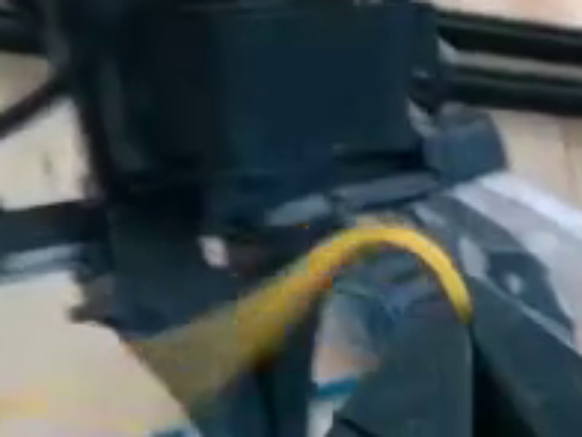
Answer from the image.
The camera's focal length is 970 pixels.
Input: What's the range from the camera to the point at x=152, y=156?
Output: 23.4 cm
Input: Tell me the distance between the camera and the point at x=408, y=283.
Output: 45.2 cm
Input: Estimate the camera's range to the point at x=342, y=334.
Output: 47.7 cm
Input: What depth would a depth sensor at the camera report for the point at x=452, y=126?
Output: 27.8 cm
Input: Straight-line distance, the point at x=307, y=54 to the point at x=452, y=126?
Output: 8.7 cm
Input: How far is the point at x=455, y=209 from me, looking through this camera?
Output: 49.3 cm
